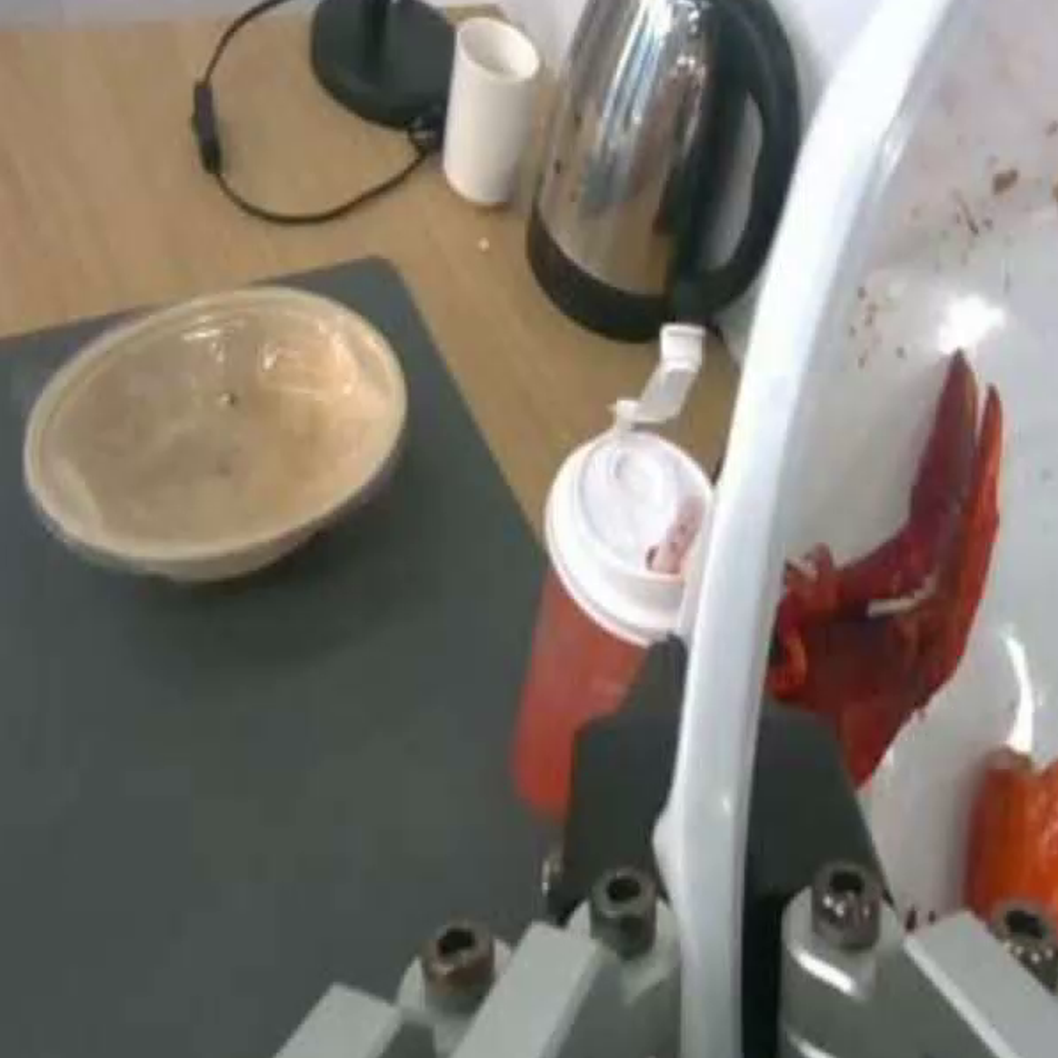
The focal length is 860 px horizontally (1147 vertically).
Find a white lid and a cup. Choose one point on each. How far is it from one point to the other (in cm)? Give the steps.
White lid: pixel (626, 486), depth ≈ 40.9 cm
Cup: pixel (495, 66), depth ≈ 73.7 cm
Difference in the image plane ≈ 33.0 cm
Depth difference = 73.7 - 40.9 = 32.8 cm
Distance = sqrt(difference in the image plane^2 + depth difference^2) = sqrt(33.0^2 + 32.8^2) = 46.5 cm
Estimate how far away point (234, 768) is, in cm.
48.4
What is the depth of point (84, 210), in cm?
62.6
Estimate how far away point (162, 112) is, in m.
0.69
